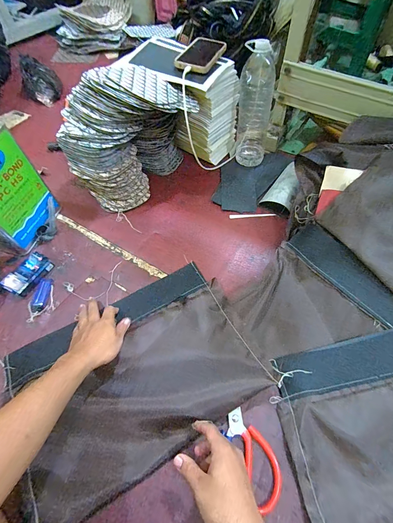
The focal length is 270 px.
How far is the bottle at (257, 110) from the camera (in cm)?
71.6
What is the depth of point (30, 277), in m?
0.579
